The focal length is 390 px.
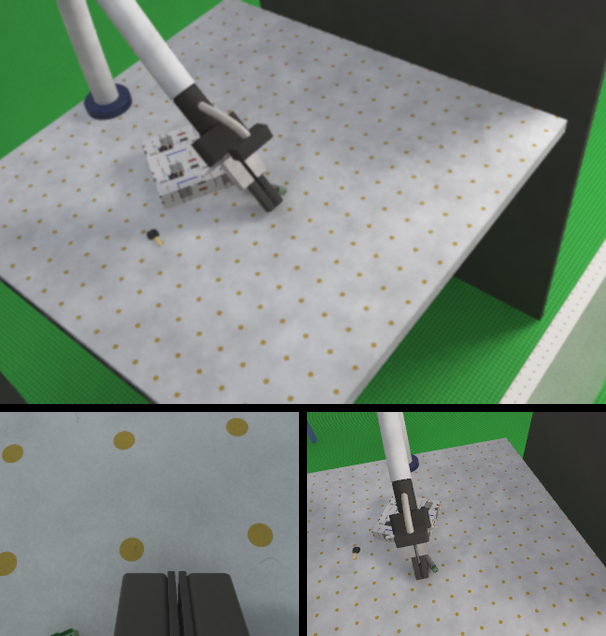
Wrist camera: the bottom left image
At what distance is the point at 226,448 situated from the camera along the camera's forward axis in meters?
0.14

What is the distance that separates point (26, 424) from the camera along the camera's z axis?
151 millimetres

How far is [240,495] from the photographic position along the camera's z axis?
133 mm

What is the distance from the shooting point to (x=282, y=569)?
0.403 feet

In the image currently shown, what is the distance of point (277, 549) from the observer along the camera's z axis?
0.410 ft

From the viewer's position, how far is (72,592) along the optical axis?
12.6 cm
